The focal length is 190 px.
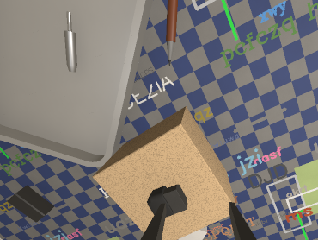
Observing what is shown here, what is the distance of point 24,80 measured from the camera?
10.82 inches

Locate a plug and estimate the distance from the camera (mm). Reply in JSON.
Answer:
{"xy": [169, 197], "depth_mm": 166}

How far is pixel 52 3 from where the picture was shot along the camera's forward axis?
0.803ft

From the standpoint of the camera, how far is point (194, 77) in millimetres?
233

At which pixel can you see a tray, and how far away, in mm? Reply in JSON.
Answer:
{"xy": [28, 40], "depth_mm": 261}

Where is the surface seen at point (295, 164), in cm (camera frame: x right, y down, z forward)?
(19.3, 6.1, 23.1)

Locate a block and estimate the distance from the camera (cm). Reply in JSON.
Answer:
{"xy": [30, 204], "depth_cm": 30.5}

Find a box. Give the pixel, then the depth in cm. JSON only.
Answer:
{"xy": [169, 170], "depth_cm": 17.7}

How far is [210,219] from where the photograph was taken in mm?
182

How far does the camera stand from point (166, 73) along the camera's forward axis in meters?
0.240

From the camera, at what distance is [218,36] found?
8.57 inches

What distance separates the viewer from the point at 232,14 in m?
0.210

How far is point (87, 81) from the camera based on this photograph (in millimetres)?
259
